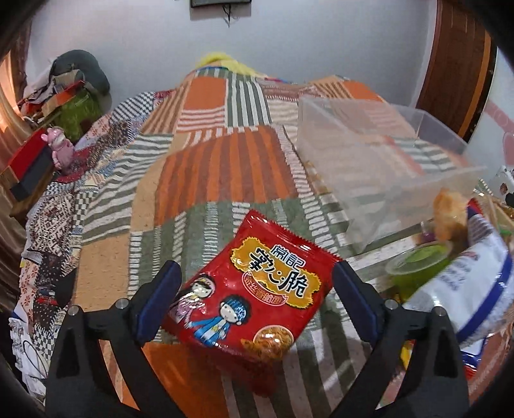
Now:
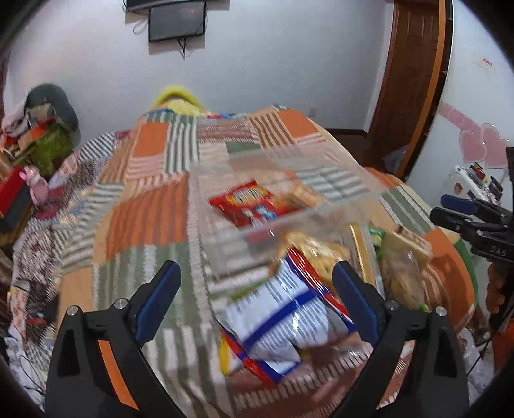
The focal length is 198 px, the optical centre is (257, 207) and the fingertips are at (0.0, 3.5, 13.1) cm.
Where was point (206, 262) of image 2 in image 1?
[336, 227]
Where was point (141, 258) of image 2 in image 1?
[227, 218]
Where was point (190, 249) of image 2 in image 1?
[304, 208]
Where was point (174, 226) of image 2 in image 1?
[273, 179]
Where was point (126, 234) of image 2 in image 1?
[194, 185]
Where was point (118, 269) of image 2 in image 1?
[182, 234]
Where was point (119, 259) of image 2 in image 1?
[184, 220]
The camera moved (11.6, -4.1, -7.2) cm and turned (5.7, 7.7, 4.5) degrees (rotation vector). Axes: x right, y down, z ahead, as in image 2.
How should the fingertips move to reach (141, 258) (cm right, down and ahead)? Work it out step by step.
In image 1: (227, 218)
Lens distortion: too large to triangulate
Estimated depth ≈ 23.9 cm
Right of the camera ≈ -16.5 cm
Down from the camera ≈ 7.2 cm
From the fingertips = (right, down, depth) - fingertips = (-16.5, 7.2, 23.9) - (0.0, 3.5, 13.1) = (-16.5, 3.7, 10.8) cm
Is that point where the fingertips would close? no
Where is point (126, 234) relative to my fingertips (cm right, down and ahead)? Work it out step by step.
In image 1: (194, 185)
Lens distortion: too large to triangulate
Estimated depth ≈ 26.8 cm
Right of the camera ≈ -21.3 cm
Down from the camera ≈ 4.3 cm
From the fingertips = (right, down, depth) - fingertips = (-21.3, 4.3, 26.8) - (0.0, 3.5, 13.1) = (-21.3, 0.8, 13.7) cm
Is that point where the fingertips would close? no
